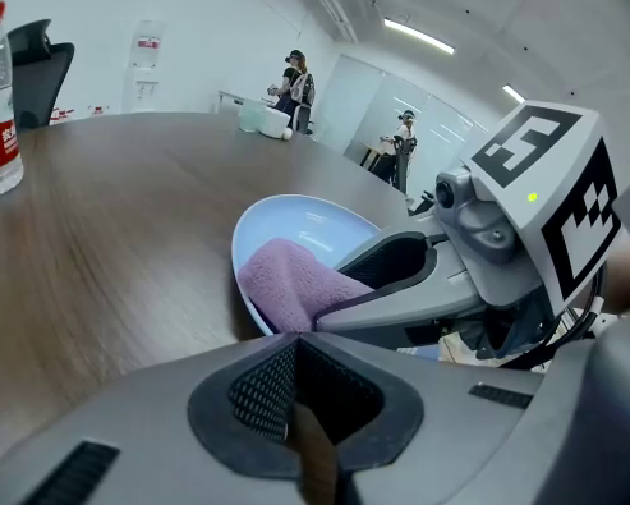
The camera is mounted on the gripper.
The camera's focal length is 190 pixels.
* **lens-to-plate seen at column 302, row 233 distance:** 24.9 centimetres
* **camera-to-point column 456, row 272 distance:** 9.0 centimetres
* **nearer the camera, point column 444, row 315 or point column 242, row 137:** point column 444, row 315
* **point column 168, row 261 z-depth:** 14.2 centimetres
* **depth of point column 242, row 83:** 222.6 centimetres
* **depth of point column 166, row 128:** 33.6 centimetres
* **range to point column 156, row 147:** 26.0 centimetres
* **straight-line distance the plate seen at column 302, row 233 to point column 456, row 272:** 18.7 centimetres
